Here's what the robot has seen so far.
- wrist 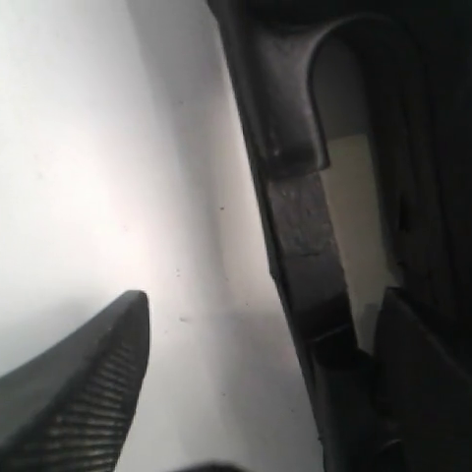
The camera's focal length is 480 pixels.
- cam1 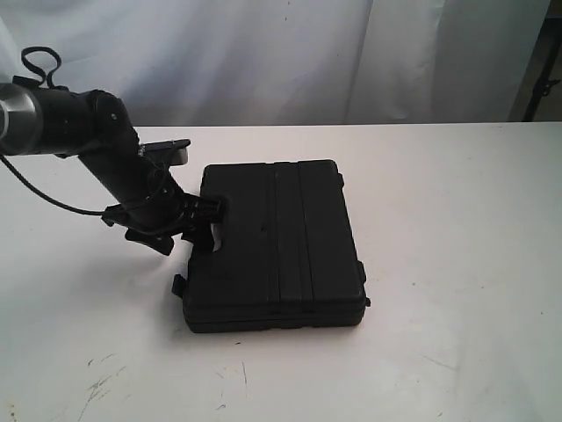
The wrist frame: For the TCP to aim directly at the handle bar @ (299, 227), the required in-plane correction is 0.007 m right and 0.028 m up.
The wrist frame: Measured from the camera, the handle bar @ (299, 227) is 0.115 m away.
